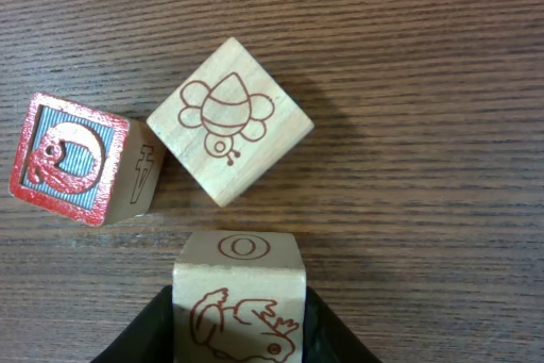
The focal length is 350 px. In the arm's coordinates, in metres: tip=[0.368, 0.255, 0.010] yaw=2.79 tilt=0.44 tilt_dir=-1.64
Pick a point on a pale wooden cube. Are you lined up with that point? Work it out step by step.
Pale wooden cube: at (239, 268)
Going straight down, the gripper lands at: (237, 302)
Offset right in the image: about 0.002 m
Offset up in the image: about 0.014 m
Image right, in the arm's axes = (cos(yaw), sin(yaw)) = (cos(2.79), sin(2.79)) = (-0.939, 0.344)
Image up, in the arm's axes = (-sin(yaw), cos(yaw)) = (-0.344, -0.939)
Move = offset right * image right + offset up * image up = 0.002 * (-0.939, 0.344) + 0.014 * (-0.344, -0.939) = (-0.007, -0.012) m
New position = tip + move = (0.368, 0.255) + (-0.007, -0.012) = (0.361, 0.243) m
Length of the move = sqrt((-0.007)^2 + (-0.012)^2) = 0.014 m
Lined up (within 0.02 m)? 0.014 < 0.02, so yes
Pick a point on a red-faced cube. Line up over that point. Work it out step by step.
Red-faced cube: at (88, 159)
Going straight down, the gripper lands at: (237, 302)
Offset right in the image: about -0.039 m
Offset up in the image: about 0.039 m
Image right, in the arm's axes = (cos(yaw), sin(yaw)) = (cos(2.79), sin(2.79)) = (-0.939, 0.344)
Image up, in the arm's axes = (-sin(yaw), cos(yaw)) = (-0.344, -0.939)
Move = offset right * image right + offset up * image up = -0.039 * (-0.939, 0.344) + 0.039 * (-0.344, -0.939) = (0.023, -0.050) m
New position = tip + move = (0.368, 0.255) + (0.023, -0.050) = (0.391, 0.205) m
Length of the move = sqrt(0.023^2 + (-0.050)^2) = 0.055 m
Lined up before the move (within 0.02 m)? 0.055 >= 0.02, so no
